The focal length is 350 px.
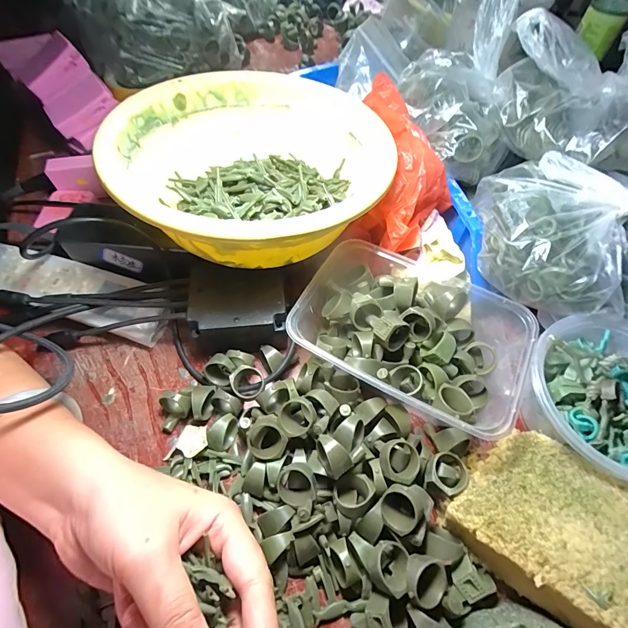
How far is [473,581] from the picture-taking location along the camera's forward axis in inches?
8.41

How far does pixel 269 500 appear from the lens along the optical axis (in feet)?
0.811

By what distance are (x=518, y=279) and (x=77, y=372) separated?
1.215ft

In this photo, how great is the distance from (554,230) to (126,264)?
0.359 meters

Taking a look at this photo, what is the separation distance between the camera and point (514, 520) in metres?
0.212

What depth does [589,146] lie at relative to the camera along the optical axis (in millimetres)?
264

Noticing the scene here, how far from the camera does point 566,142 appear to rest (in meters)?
0.272

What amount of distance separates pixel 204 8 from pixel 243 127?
0.245 metres

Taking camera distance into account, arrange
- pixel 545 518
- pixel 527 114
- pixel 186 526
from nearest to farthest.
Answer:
pixel 186 526 < pixel 545 518 < pixel 527 114

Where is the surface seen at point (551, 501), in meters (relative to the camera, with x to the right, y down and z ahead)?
(0.145, 0.115, 0.215)

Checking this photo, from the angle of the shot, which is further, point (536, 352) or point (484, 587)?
point (536, 352)

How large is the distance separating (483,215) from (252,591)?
0.300 metres

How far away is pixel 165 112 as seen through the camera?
32.6 centimetres

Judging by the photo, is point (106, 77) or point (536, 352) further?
point (106, 77)

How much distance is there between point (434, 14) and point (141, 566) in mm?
611

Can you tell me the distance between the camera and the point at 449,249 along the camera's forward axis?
0.303 m

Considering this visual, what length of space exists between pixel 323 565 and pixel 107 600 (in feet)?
0.447

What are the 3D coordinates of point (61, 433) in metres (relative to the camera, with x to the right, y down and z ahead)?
(-0.154, 0.073, 0.214)

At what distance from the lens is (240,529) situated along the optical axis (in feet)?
0.627

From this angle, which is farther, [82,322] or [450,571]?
[82,322]

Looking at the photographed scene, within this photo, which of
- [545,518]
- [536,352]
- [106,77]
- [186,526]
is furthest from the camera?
[106,77]

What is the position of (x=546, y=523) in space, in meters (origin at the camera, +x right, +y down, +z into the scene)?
(0.137, 0.123, 0.208)

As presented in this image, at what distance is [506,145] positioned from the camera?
0.323 m
